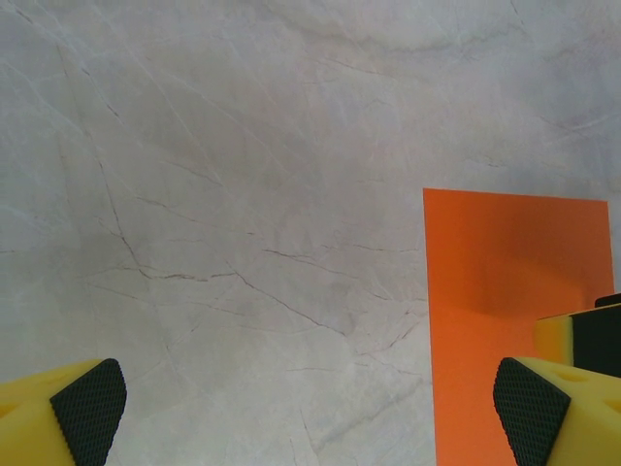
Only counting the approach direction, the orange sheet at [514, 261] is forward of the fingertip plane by 13.6 centimetres.
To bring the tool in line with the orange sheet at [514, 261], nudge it right.
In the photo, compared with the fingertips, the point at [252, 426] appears lower.
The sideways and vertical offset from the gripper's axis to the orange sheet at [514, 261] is 13.0 centimetres right and 4.6 centimetres down.
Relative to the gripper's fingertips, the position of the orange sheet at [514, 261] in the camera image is higher.
